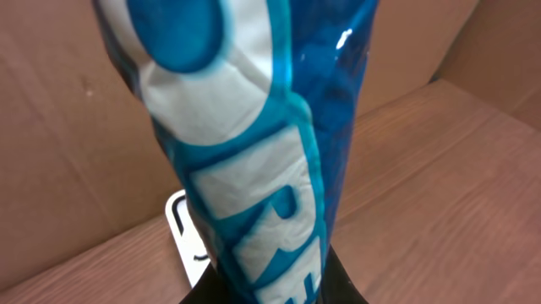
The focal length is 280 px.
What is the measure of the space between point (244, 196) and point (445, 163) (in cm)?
59.9

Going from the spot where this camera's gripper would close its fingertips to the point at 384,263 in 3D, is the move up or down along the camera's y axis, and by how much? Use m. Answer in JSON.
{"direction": "down", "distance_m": 0.129}

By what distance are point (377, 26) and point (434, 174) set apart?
29.5 cm

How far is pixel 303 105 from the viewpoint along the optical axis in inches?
2.43

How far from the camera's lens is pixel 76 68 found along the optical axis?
0.243 metres

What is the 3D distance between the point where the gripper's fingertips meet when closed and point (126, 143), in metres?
0.286

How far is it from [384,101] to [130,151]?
56.2 centimetres

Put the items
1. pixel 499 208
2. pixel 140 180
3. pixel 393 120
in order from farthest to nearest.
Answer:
pixel 393 120 → pixel 499 208 → pixel 140 180

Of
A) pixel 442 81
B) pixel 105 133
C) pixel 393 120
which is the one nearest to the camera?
pixel 105 133

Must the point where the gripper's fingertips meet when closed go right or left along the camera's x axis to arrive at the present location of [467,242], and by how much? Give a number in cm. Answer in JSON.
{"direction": "right", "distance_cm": 31.2}

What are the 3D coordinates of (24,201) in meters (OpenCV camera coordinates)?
(-0.265, 0.052, 0.291)

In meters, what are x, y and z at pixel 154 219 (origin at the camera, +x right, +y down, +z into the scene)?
(-0.179, 0.103, 0.419)

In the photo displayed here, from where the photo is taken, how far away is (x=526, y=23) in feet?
1.921

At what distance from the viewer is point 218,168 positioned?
0.202ft

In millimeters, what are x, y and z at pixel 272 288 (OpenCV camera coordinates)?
(0, 36, 72)

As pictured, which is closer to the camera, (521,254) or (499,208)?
(521,254)

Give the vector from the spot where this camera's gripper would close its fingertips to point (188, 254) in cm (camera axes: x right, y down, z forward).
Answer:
(-9.6, 8.5, 22.3)

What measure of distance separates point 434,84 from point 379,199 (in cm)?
47.0

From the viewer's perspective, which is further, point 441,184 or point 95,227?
point 441,184

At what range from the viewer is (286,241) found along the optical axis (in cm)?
7.0

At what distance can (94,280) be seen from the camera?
35.4 centimetres

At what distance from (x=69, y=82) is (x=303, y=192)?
271 mm

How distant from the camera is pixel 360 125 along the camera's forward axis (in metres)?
0.606

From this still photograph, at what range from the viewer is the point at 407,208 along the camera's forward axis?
0.469 meters

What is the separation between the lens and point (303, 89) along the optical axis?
6.1 cm

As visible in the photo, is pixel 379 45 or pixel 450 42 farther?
pixel 450 42

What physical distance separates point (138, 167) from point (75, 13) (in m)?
0.187
